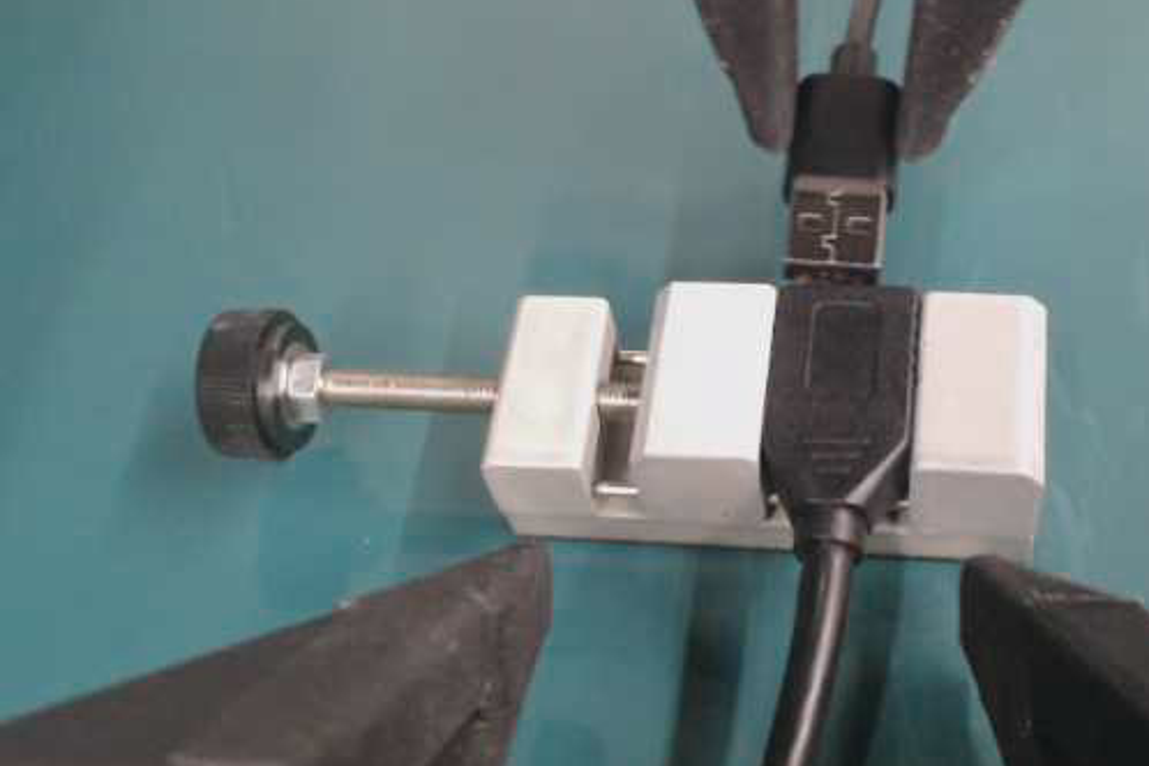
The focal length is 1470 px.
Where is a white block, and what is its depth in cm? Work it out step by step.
Position in the image: (700, 423)
Opposite edges: (696, 523), (707, 283)
Size in pixels = sqrt((707 - 696)^2 + (523 - 283)^2) = 240 px
True size ≈ 2.9 cm
Distance from the camera = focal length * true size / size in pixels = 1470 * 2.9 / 240 = 17.8 cm
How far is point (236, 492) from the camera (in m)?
0.195
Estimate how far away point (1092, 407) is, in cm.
19.2
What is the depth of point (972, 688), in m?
0.174
